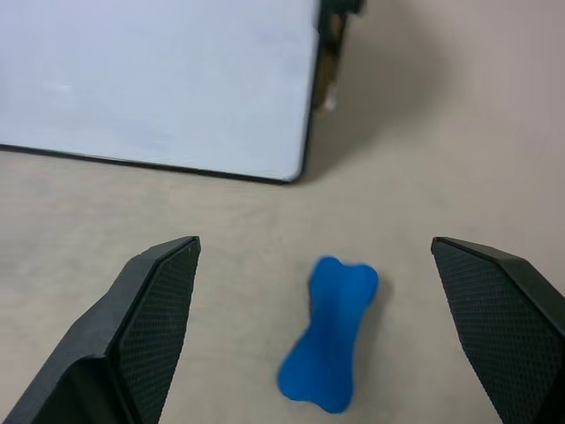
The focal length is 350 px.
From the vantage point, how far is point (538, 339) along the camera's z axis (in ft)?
0.203

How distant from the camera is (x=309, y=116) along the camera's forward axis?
20.3cm

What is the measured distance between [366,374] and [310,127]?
137 mm

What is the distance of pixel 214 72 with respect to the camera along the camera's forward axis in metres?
0.192

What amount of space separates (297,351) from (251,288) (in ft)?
0.138

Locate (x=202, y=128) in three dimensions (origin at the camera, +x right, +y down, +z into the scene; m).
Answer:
(-0.046, -0.051, 0.214)

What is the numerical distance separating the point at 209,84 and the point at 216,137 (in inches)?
1.30

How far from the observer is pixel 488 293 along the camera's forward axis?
76 mm

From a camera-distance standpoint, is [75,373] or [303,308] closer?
[75,373]

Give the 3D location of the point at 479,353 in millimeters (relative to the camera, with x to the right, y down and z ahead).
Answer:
(46, 32, 78)

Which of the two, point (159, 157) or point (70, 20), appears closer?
point (70, 20)

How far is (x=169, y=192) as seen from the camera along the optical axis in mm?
224

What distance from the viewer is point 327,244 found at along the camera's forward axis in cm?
20.8

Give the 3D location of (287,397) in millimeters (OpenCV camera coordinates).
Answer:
(4, 86, 160)

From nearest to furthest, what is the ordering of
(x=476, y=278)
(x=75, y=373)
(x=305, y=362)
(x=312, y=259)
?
(x=75, y=373) < (x=476, y=278) < (x=305, y=362) < (x=312, y=259)

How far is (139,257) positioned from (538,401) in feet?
0.273

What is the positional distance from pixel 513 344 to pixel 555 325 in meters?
0.012

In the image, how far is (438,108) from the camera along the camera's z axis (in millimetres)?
267

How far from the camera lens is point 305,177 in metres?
0.231

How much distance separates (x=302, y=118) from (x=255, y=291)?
10.3cm

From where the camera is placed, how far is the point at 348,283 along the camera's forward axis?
0.185 metres

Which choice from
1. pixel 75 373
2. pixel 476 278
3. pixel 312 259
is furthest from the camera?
pixel 312 259

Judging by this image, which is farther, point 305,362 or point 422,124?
point 422,124
